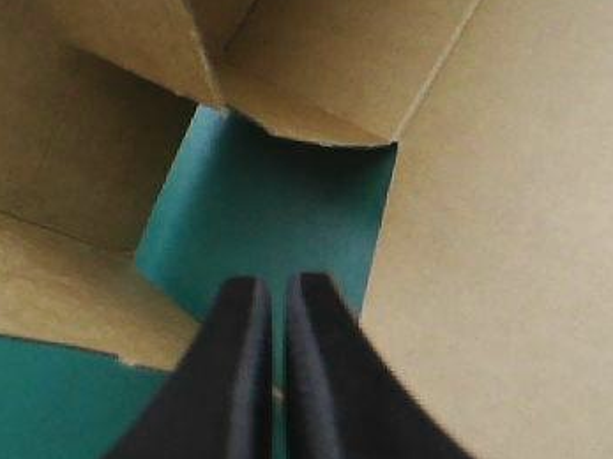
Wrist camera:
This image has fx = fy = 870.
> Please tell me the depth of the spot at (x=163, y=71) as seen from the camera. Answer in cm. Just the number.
28.9
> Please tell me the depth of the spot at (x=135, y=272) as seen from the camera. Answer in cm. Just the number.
39.4
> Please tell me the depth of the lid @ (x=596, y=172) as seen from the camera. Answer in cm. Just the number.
33.6
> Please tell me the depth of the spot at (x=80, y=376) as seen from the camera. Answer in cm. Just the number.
41.3
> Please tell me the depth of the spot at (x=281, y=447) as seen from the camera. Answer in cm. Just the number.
11.7
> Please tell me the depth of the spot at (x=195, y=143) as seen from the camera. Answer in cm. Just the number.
41.5
